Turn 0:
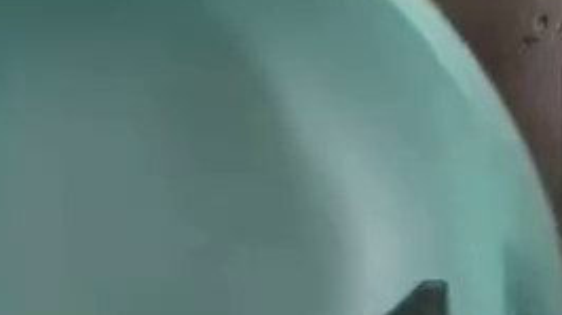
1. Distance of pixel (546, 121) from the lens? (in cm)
15 cm
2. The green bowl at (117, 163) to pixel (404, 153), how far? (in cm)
6 cm
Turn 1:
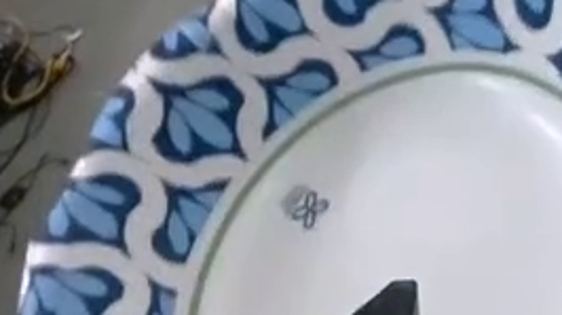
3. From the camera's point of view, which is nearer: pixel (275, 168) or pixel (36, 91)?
pixel (275, 168)
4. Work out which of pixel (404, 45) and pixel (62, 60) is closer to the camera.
pixel (404, 45)
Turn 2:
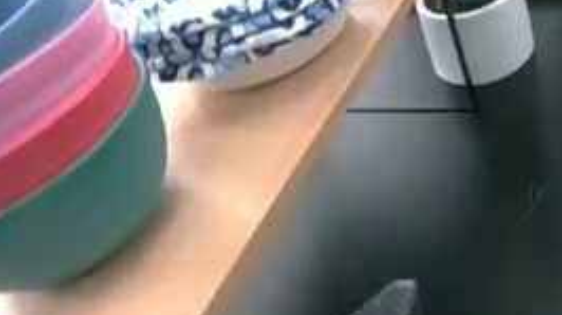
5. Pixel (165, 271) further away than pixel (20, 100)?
yes
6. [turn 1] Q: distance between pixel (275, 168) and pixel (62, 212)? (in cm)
6 cm
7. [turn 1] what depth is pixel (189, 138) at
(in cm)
22 cm
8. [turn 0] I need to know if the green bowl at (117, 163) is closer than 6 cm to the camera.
no
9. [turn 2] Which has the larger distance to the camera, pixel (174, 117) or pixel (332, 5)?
pixel (174, 117)
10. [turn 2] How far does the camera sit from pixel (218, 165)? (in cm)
40 cm
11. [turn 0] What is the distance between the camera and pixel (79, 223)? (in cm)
15 cm
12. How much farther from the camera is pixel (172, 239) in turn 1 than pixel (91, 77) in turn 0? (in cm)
7 cm
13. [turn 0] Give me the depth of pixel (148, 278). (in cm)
15 cm
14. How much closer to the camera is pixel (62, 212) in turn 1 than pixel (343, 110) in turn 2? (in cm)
21 cm
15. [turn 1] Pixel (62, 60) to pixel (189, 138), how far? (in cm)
256 cm
